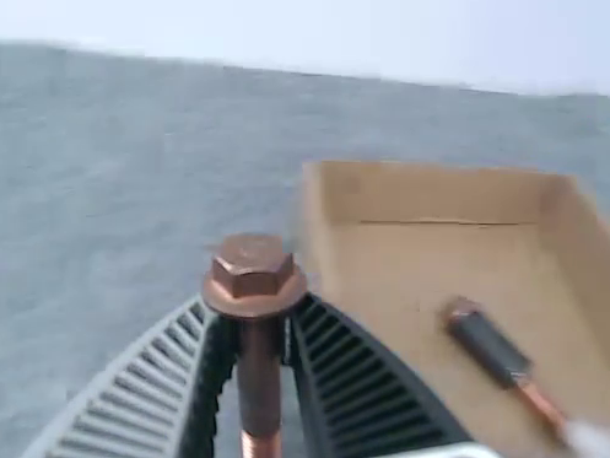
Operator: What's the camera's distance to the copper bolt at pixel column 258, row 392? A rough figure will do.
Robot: 13 cm.
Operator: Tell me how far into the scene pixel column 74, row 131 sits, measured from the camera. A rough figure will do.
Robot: 34 cm.
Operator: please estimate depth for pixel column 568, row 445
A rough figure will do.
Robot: 24 cm.
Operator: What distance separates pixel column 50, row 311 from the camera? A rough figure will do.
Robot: 25 cm.
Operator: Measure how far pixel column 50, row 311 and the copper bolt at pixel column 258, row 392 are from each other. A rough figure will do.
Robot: 16 cm.
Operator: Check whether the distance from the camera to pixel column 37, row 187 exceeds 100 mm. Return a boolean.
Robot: True
